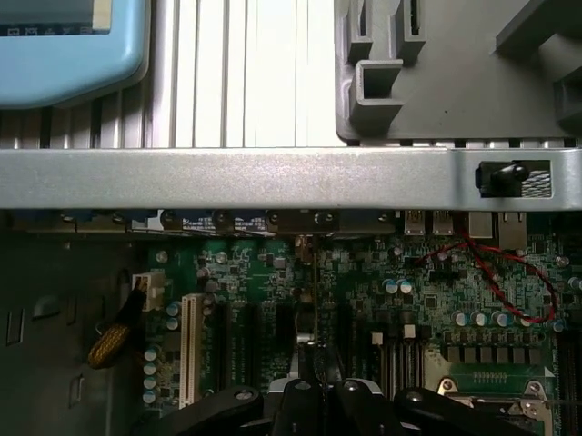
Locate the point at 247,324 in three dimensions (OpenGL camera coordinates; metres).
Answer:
(-0.029, -0.069, -0.242)

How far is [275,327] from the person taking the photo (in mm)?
242

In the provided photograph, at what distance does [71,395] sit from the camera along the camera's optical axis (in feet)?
0.591

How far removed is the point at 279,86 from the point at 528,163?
0.206 metres

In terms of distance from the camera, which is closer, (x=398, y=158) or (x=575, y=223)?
(x=398, y=158)

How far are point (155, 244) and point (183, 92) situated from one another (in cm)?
11.7

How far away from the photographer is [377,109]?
0.755 ft

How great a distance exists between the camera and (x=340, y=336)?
9.33 inches

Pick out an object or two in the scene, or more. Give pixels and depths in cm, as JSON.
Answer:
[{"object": "gpu", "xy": [311, 292], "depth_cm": 24.1}]

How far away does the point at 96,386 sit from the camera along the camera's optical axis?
20.2 cm

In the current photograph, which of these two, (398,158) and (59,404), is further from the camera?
(59,404)

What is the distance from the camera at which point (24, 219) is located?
5.46 inches

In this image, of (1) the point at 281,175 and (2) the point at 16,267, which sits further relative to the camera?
(2) the point at 16,267

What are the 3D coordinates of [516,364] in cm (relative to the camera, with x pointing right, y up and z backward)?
(14.9, -9.4, -23.3)

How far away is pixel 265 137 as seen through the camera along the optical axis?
265mm

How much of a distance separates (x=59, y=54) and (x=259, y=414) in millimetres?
259

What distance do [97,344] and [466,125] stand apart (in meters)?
0.271

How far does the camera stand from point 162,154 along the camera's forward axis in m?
0.096
